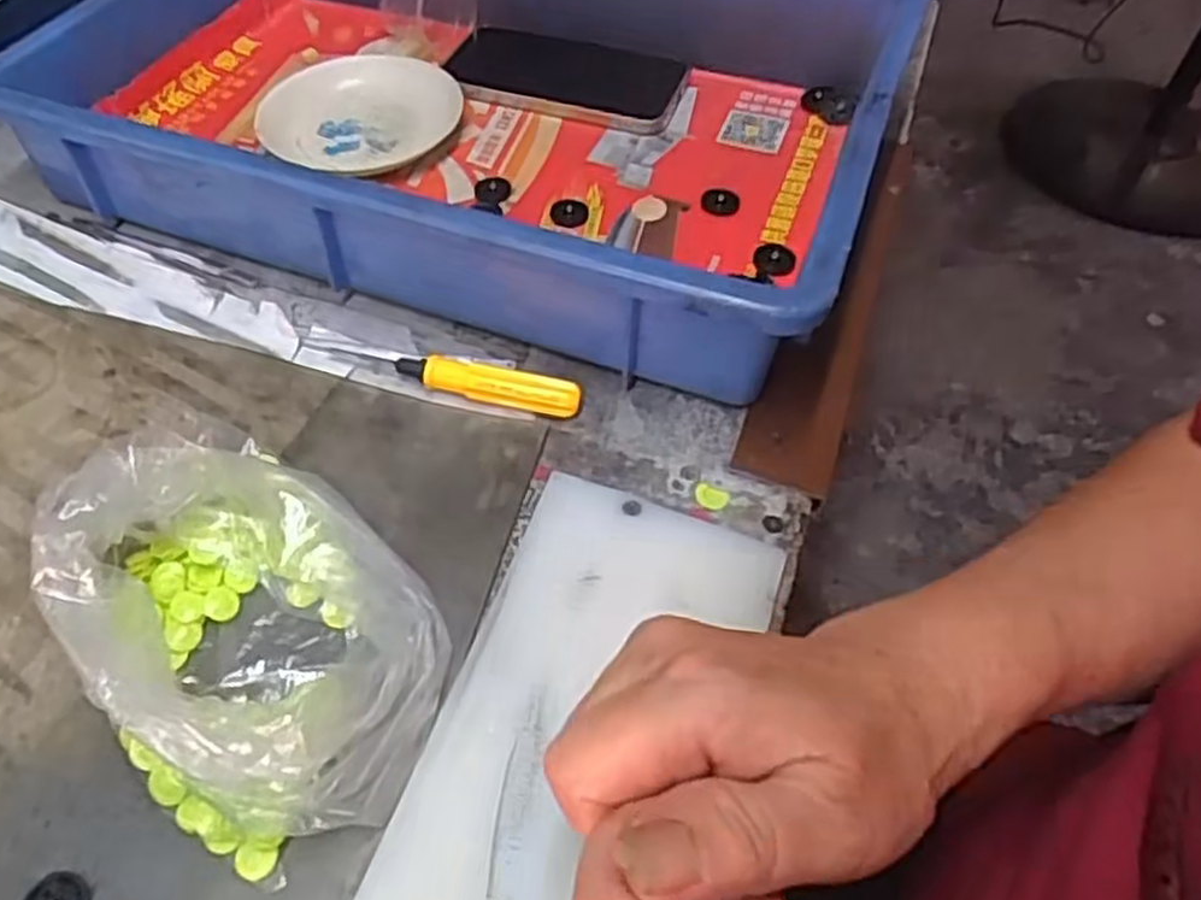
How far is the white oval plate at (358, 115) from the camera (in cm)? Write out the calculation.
Edge pixels: (253, 115), (462, 115)
Real size across the line of sight ≈ 12.3 cm
Apparent size = 462 - 253 = 209 px
Focal length ≈ 910 px
Depth = focal length * real size / apparent size = 910 * 12.3 / 209 = 53.6 cm
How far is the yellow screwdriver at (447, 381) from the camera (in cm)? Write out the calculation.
Edge pixels: (307, 343), (582, 406)
Real size across the line of sight ≈ 12.7 cm
Apparent size = sqrt((582 - 307)^2 + (406 - 343)^2) = 282 px
Depth = focal length * real size / apparent size = 910 * 12.7 / 282 = 41.0 cm
